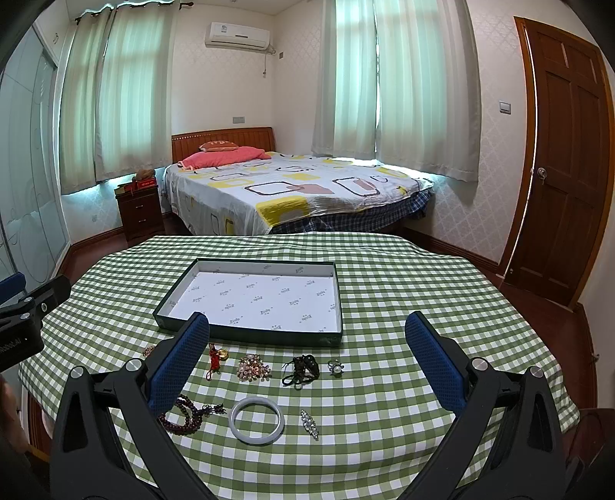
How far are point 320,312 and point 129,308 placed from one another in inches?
16.30

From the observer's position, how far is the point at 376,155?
1938 mm

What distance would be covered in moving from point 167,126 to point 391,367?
2.73 metres

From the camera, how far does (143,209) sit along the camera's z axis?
6.230 ft

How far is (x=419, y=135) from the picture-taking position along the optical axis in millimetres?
1490

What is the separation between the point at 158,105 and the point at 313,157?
1.83 meters

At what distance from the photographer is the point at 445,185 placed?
155.6cm

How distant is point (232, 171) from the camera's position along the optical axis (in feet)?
5.38

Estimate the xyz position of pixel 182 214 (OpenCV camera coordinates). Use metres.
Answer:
(-0.999, -0.273, 1.697)

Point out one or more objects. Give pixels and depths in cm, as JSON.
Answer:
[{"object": "tray", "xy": [246, 334], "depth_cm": 34.5}]

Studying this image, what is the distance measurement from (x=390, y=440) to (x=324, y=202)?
0.89 meters

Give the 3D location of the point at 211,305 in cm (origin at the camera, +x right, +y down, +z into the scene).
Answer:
(-19.0, 11.3, 43.3)

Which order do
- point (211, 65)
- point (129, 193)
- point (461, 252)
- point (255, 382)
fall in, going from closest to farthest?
point (255, 382)
point (461, 252)
point (129, 193)
point (211, 65)

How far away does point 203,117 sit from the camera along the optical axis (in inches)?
91.02

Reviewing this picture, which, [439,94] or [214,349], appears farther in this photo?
[439,94]

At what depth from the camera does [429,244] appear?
1.80m

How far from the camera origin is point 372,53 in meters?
1.49

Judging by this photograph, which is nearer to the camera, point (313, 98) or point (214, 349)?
point (214, 349)
